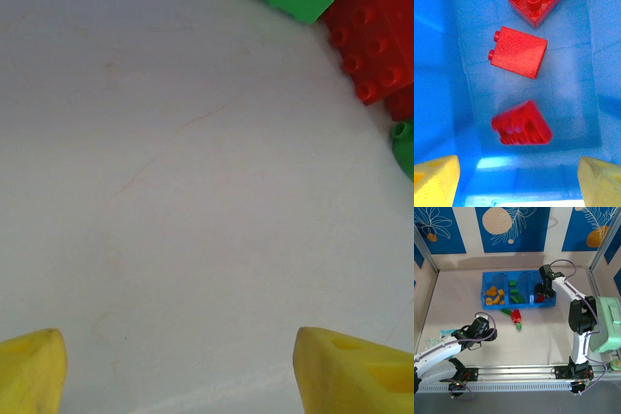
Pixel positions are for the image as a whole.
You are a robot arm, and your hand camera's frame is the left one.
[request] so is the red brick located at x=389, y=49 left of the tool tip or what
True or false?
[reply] False
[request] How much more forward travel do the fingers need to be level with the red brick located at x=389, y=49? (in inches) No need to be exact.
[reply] 5 in
